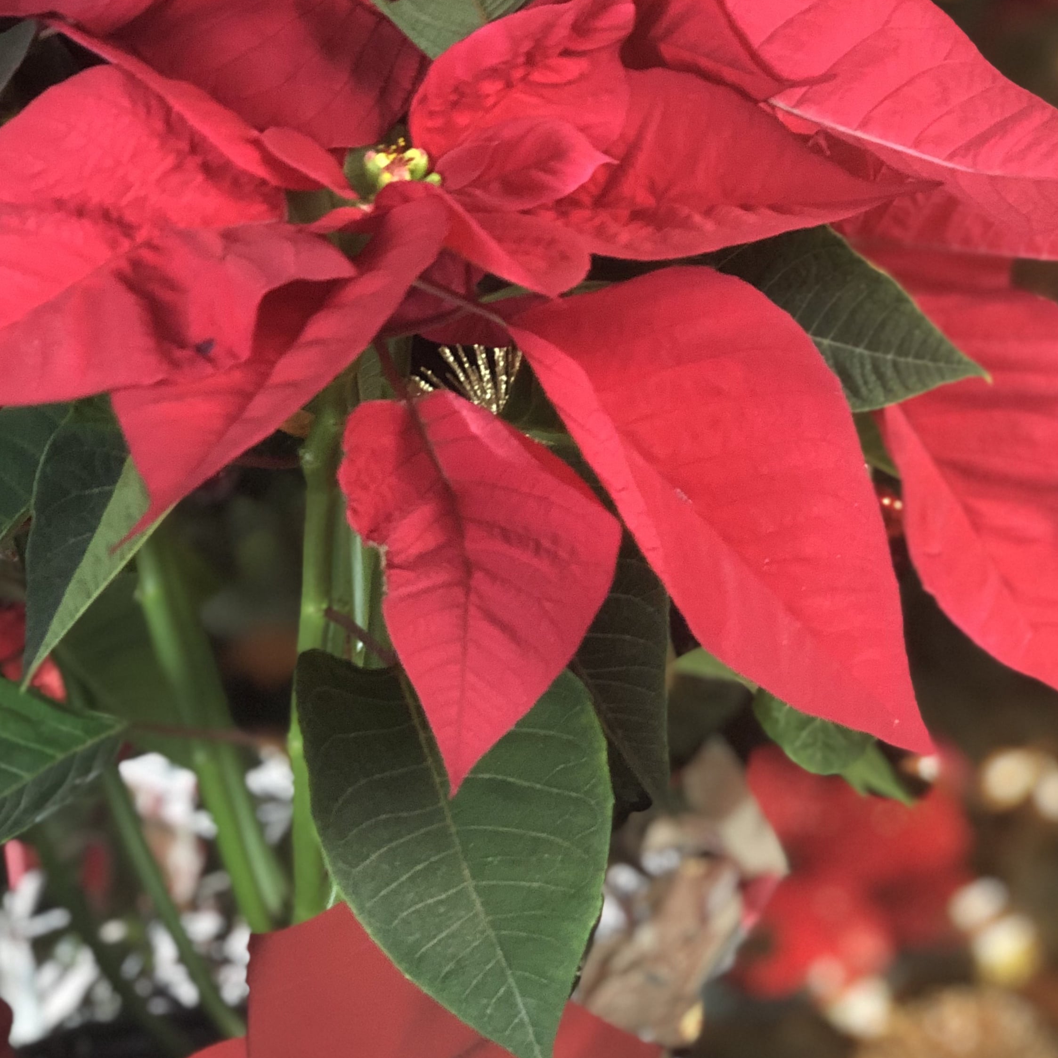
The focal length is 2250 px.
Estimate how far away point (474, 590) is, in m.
0.456
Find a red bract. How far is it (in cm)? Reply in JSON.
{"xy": [606, 143], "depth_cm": 48.6}
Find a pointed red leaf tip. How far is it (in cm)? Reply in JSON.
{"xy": [737, 483], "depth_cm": 46.8}
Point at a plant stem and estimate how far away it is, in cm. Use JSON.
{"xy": [317, 635], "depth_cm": 54.7}
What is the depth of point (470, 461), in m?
0.469
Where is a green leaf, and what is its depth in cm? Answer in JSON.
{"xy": [463, 851], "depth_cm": 48.6}
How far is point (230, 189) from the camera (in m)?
0.476
